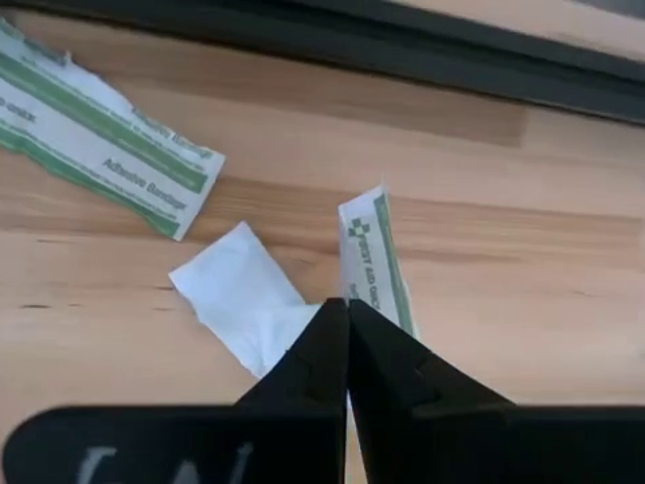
the longer white-and-green wrapped strip at <63, 121> camera range: 13 centimetres.
distance camera to the spot at <234, 213>: 15 centimetres.
measured depth of the plain white squarish sachet at <245, 299>: 16 centimetres.
direct distance the plain white squarish sachet at <245, 299>–the longer white-and-green wrapped strip at <63, 121>: 8 centimetres.
estimated depth of the spot at <211, 295>: 15 centimetres.
